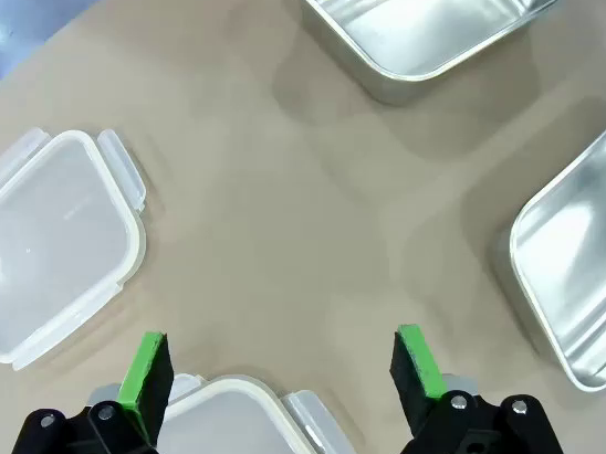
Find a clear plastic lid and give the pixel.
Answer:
(233, 433)

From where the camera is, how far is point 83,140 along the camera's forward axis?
0.866ft

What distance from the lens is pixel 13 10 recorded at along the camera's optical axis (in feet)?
4.385

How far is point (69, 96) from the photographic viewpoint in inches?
11.01

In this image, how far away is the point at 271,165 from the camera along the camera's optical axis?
262 millimetres

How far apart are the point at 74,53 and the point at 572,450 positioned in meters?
0.519

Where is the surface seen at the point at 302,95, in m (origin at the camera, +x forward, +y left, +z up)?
(0.267, 0.000, 0.091)

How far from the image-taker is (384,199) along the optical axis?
0.256 metres

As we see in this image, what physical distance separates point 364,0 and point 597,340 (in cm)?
30.6

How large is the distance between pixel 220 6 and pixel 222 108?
0.093 metres

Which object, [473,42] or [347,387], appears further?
[473,42]

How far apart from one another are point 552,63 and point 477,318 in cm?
21.0

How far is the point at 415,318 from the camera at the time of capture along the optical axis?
245 millimetres

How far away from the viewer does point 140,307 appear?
25.5 cm

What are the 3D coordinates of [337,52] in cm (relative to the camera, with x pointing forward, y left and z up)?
(25.3, -2.4, 11.8)

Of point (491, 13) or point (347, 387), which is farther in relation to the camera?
point (491, 13)

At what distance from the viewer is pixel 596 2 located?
0.266m
